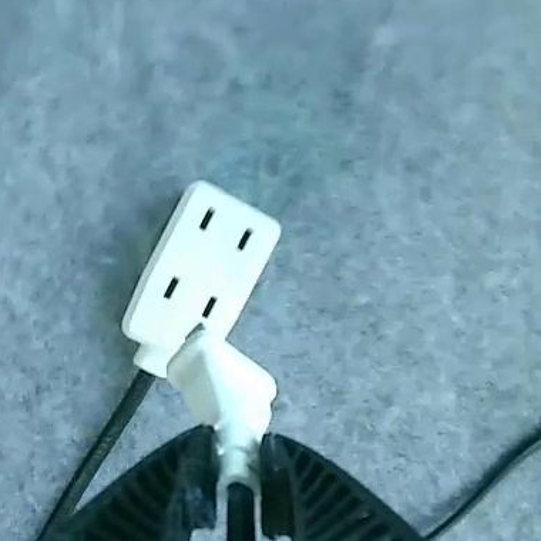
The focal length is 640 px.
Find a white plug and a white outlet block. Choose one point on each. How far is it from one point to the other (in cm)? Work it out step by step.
White plug: at (228, 389), depth ≈ 13.6 cm
White outlet block: at (205, 264), depth ≈ 18.0 cm
Offset across the image ≈ 3.2 cm
Depth offset = 18.0 - 13.6 = 4.4 cm
Total distance = √(offset across the image² + depth offset²) = √(3.2² + 4.4²) = 5.4 cm
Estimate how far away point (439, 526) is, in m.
0.217
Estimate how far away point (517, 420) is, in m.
0.223
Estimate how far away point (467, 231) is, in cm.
21.7
